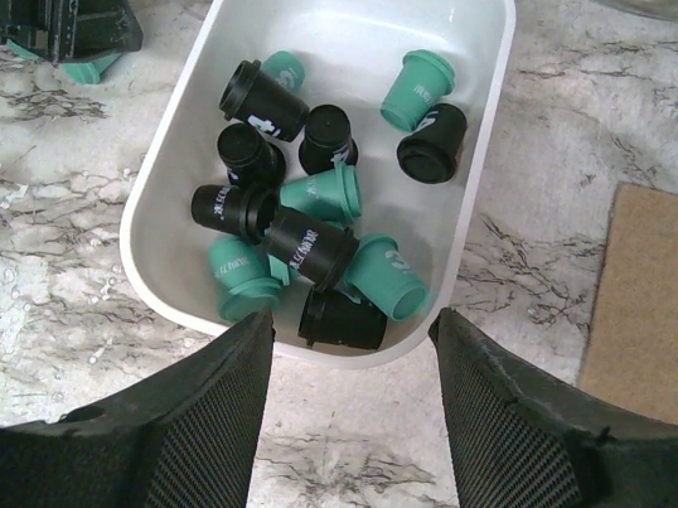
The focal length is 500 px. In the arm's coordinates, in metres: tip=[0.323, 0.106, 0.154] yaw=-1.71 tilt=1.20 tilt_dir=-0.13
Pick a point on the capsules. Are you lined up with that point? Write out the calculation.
Capsules: at (315, 245)
Where the gripper would land if it went straight down: (354, 359)
Gap right in the picture ≈ -0.019 m
Gap up in the picture ≈ 0.055 m
Picture right, in the arm's axes = (cos(yaw), sin(yaw)) = (cos(-1.71), sin(-1.71)) = (-0.139, -0.990)
Picture up, in the arm's axes = (-sin(yaw), cos(yaw)) = (0.990, -0.139)
Move = gap right × picture right + gap up × picture up = -0.019 × (-0.139, -0.990) + 0.055 × (0.990, -0.139) = (0.057, 0.011) m
New position = tip + move = (0.323, 0.106) + (0.057, 0.011) = (0.380, 0.117) m
Distance to move = √(0.057² + 0.011²) = 0.058 m
Lined up (within 0.02 m)? 0.058 ≥ 0.02, so no
